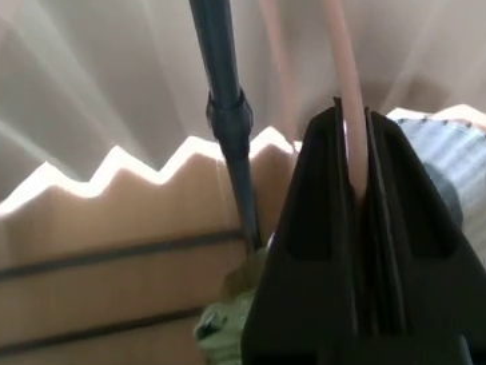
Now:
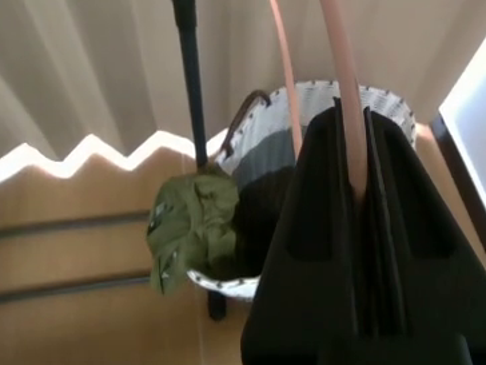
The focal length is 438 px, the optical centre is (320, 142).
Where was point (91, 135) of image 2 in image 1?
[116, 148]
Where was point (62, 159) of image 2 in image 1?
[86, 179]
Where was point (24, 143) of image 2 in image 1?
[44, 163]
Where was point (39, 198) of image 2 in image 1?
[68, 224]
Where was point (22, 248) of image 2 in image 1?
[56, 281]
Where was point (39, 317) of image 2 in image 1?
[84, 357]
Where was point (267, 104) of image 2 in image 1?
hidden
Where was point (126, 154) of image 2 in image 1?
[155, 166]
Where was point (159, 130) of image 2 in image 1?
[190, 135]
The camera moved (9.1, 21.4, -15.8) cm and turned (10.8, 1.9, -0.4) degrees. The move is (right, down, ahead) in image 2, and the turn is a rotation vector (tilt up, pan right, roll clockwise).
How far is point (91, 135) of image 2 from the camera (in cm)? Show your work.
Match in image 1: (116, 148)
Lens distortion: small
Corrected for the turn = (116, 148) rotated by (-10.8, -1.9, 0.4) degrees = (93, 231)
Disparity in y = 231 - 135 = 96 px
Pixels from centre = 231 - 142 = 89 px
Depth = (focal length * move down - pixels from centre * move ahead) / disparity = (438 * 21.4 - 89 * (-15.8)) / 96 = (9373.2 - (-1406.2)) / 96 = 10779.4 / 96 = 112.3 cm
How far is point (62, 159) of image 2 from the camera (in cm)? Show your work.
Match in image 1: (86, 179)
Lens distortion: small
Corrected for the turn = (86, 179) rotated by (-10.8, -1.9, 0.4) degrees = (58, 264)
Disparity in y = 264 - 159 = 105 px
Pixels from centre = 264 - 142 = 122 px
Depth = (focal length * move down - pixels from centre * move ahead) / disparity = (438 * 21.4 - 122 * (-15.8)) / 105 = (9373.2 - (-1927.6)) / 105 = 11300.8 / 105 = 107.6 cm
